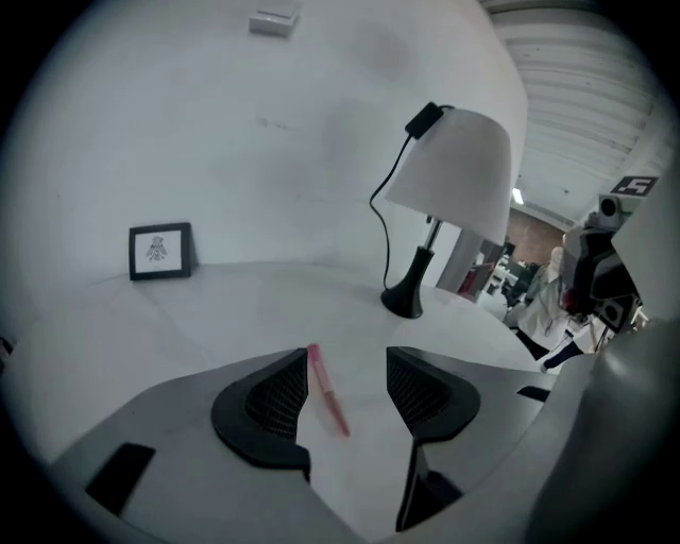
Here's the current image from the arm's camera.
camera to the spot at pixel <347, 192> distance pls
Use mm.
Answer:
392 millimeters
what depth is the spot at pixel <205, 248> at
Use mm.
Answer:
293 millimeters
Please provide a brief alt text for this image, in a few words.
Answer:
Robot gripper above a white tabletop
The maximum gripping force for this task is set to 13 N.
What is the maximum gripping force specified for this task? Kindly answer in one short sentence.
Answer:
The maximum gripping force is 13 N.
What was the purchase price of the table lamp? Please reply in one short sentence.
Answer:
The purchase price of the lamp cannot be determined from the photo.
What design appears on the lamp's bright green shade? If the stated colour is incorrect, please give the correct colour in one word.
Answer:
White
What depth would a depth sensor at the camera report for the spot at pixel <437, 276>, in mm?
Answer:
905 millimeters
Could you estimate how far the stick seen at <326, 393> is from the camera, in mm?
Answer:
157 millimeters
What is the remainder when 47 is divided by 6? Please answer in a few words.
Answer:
The remainder is 5
